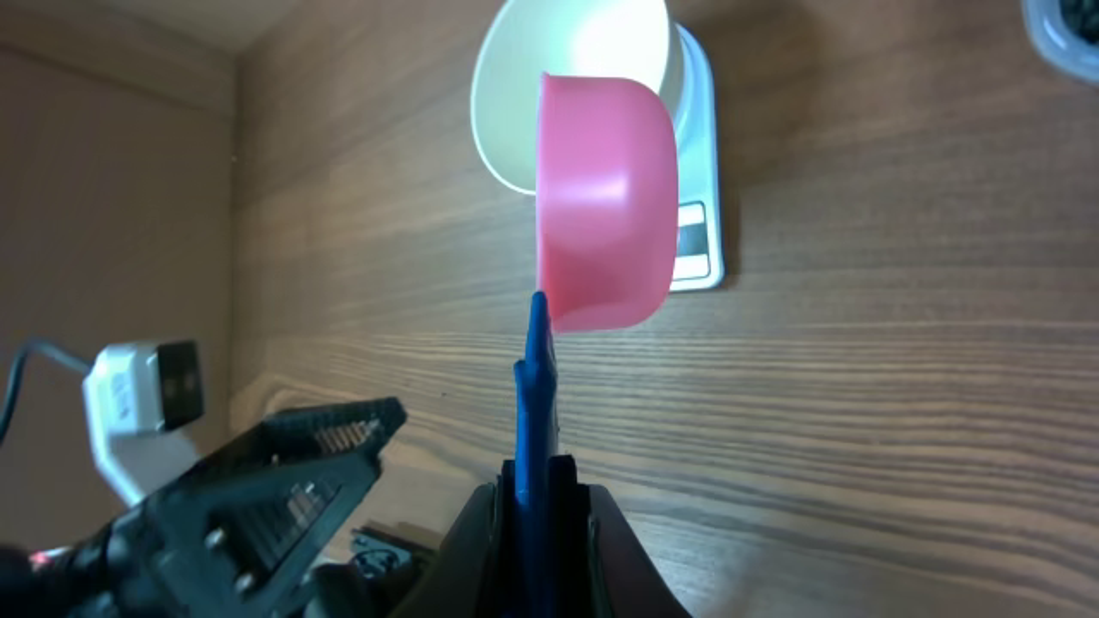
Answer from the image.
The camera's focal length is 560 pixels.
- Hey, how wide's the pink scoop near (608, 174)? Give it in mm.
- 33 mm
